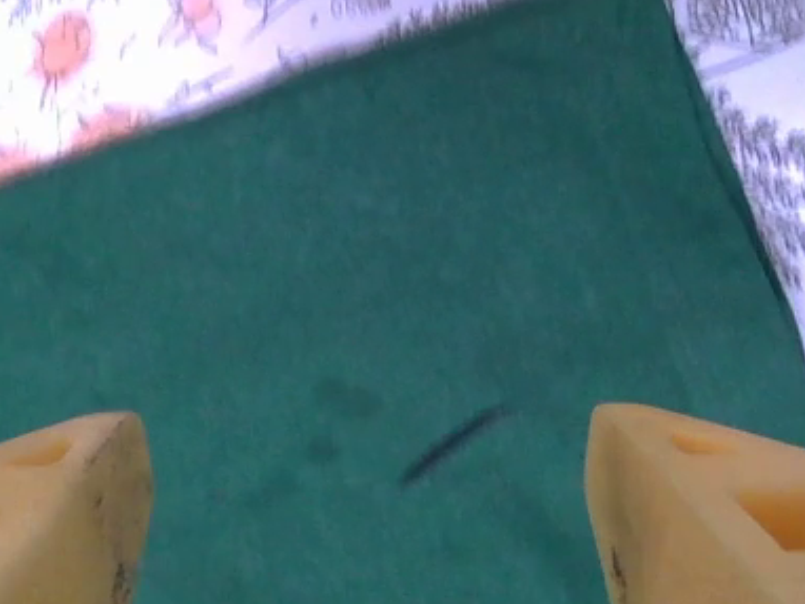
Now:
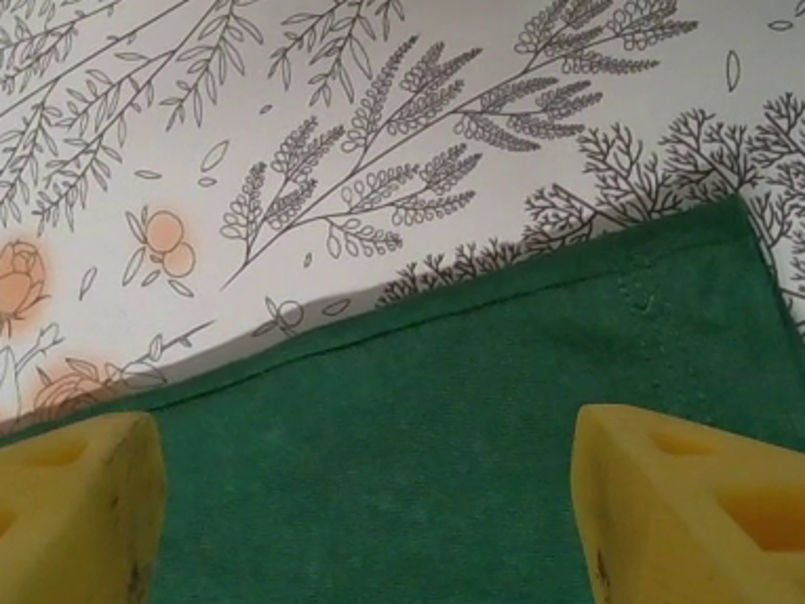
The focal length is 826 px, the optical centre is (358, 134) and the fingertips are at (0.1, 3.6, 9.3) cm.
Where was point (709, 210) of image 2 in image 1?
out of view
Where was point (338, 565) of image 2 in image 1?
[322, 251]
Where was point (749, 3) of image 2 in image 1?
out of view
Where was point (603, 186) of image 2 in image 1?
out of view
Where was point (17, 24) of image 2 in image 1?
out of view
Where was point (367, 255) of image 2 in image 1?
[362, 13]
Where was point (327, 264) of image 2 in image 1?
[329, 21]
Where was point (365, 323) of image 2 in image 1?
[357, 63]
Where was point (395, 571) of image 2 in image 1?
[368, 252]
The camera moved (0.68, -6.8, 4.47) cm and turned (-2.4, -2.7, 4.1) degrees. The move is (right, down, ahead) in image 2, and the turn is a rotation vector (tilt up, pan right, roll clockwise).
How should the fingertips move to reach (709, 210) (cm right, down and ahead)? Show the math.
Match in image 1: out of view, so can't triangulate
Depth by eye ≈ 15.3 cm
Right of the camera = (x − centre x) × depth / focal length = (709 − 358) × 15.3 / 826 = 6.5 cm
Down from the camera = (y − centre y) × depth / focal length = (210 − 134) × 15.3 / 826 = 1.4 cm
Offset = (right, down, depth) − fingertips = (6.5, 1.4, 15.3) − (0.1, 3.6, 9.3) = (6.4, -2.2, 6.0) cm
Between the fingers? no
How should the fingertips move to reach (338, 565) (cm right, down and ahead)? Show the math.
Match in image 1: (322, 251)
Lens distortion: small
Corrected for the turn = (322, 251) rotated by (2.4, 2.7, -4.1) degrees = (368, 217)
Shift in y = 217 − 565 = -348 px
Pixels from centre = 217 − 134 = 83 px
Depth = (focal length × move down − pixels from centre × move ahead) / shift = (826 × (-6.8) − 83 × 4.47) / (-348) = (-5616.8 − 371.01) / (-348) = -5987.81 / (-348) = 17.2 cm
Right of the camera = (x − centre x) × depth / focal length = (338 − 358) × 17.2 / 826 = -0.4 cm
Down from the camera = (y − centre y) × depth / focal length = (565 − 134) × 17.2 / 826 = 9.0 cm
Offset = (right, down, depth) − fingertips = (-0.4, 9.0, 17.2) − (0.1, 3.6, 9.3) = (-0.5, 5.4, 7.9) cm
Between the fingers? no
